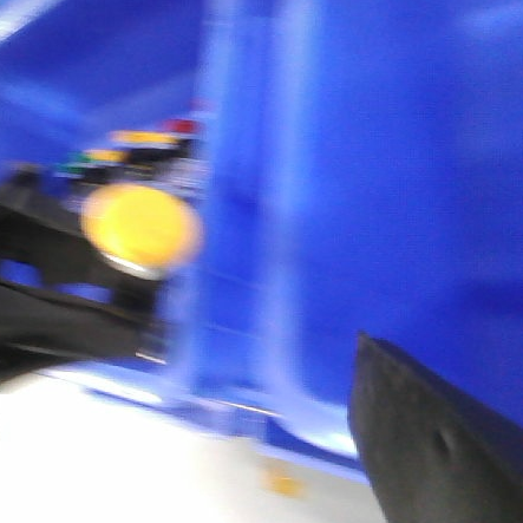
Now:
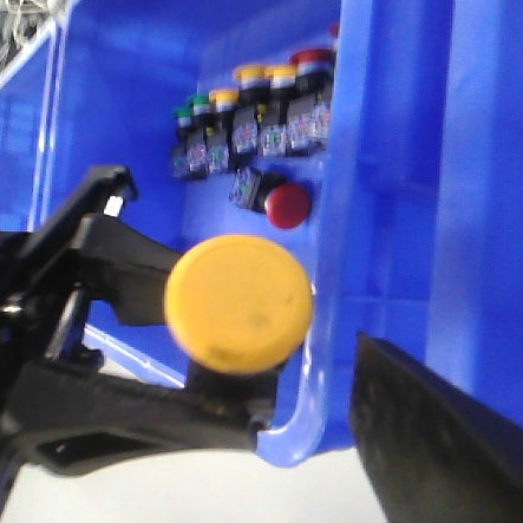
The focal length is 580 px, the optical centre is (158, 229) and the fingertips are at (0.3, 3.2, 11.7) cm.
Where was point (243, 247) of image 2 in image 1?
[156, 195]
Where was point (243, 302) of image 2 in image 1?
[155, 226]
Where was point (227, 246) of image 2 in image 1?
[145, 193]
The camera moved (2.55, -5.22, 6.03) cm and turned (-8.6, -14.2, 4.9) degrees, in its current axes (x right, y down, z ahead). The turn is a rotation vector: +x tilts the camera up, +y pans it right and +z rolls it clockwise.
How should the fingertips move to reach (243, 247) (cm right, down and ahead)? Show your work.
Match in image 1: (156, 195)
Lens distortion: small
With the camera's turn undone = (156, 195) rotated by (8.6, 14.2, -4.9) degrees = (297, 97)
Parallax in y = 97 - 247 = -150 px
Pixels from centre = 97 - 229 = -132 px
Depth = (focal length * move down - pixels from centre * move ahead) / parallax = (580 * (-5.22) - (-132) * 6.03) / (-150) = (-3027.6 - (-795.96)) / (-150) = -2231.64 / (-150) = 14.9 cm
Right of the camera = (x - centre x) * depth / focal length = (243 - 158) * 14.9 / 580 = 2.2 cm
Down from the camera = (y - centre y) * depth / focal length = (247 - 229) * 14.9 / 580 = 0.5 cm
From the fingertips = (right, down, depth) - fingertips = (2.2, 0.5, 14.9) - (0.3, 3.2, 11.7) = (1.9, -2.7, 3.2) cm
Would the fingertips close on that exact spot? no
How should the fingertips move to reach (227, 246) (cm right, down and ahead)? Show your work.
Match in image 1: (145, 193)
Lens distortion: small
With the camera's turn undone = (145, 193) rotated by (8.6, 14.2, -4.9) degrees = (285, 97)
Parallax in y = 97 - 246 = -149 px
Pixels from centre = 97 - 229 = -132 px
Depth = (focal length * move down - pixels from centre * move ahead) / parallax = (580 * (-5.22) - (-132) * 6.03) / (-149) = (-3027.6 - (-795.96)) / (-149) = -2231.64 / (-149) = 15.0 cm
Right of the camera = (x - centre x) * depth / focal length = (227 - 158) * 15.0 / 580 = 1.8 cm
Down from the camera = (y - centre y) * depth / focal length = (246 - 229) * 15.0 / 580 = 0.4 cm
From the fingertips = (right, down, depth) - fingertips = (1.8, 0.4, 15.0) - (0.3, 3.2, 11.7) = (1.5, -2.8, 3.3) cm
Would the fingertips close on that exact spot? no
